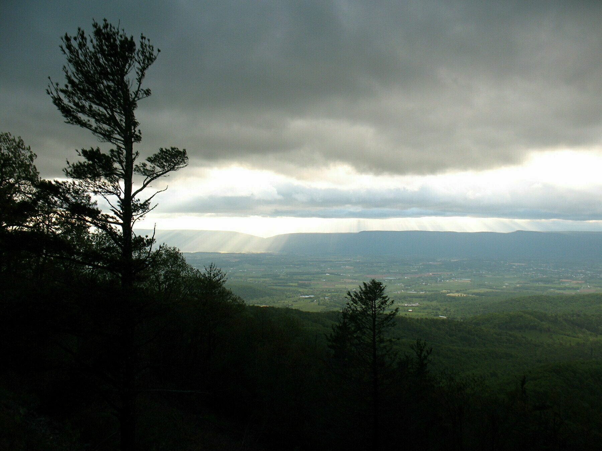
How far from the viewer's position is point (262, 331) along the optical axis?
2825 centimetres

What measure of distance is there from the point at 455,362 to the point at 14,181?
78.5 m

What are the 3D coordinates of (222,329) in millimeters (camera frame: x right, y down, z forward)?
(-6923, 9128, 25281)

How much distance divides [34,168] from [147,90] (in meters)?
11.4

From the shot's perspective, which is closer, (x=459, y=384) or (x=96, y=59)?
(x=96, y=59)

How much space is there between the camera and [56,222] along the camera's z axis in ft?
29.9

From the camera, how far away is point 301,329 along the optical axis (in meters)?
41.1

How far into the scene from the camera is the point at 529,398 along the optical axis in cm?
3722

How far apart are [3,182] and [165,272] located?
11281mm

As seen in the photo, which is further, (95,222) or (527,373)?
(527,373)

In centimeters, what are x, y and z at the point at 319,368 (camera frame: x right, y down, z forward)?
(169, 1327, 2670)

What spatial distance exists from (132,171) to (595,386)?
263ft

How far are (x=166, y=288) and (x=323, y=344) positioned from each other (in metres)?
35.6

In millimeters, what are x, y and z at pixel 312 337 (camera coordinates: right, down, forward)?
(1984, 19298, 49469)

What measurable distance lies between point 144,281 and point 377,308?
44.2 feet

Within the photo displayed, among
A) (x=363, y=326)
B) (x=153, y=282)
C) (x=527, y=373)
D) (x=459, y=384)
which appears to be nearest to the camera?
(x=153, y=282)

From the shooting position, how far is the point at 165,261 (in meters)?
8.75

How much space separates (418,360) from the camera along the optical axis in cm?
2462

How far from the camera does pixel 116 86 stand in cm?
855

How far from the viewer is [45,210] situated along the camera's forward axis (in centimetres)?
766

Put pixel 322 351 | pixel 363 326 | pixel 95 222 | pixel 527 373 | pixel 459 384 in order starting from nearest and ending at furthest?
pixel 95 222 → pixel 363 326 → pixel 459 384 → pixel 322 351 → pixel 527 373

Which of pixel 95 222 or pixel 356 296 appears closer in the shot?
pixel 95 222

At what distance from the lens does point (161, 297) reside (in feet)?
32.0
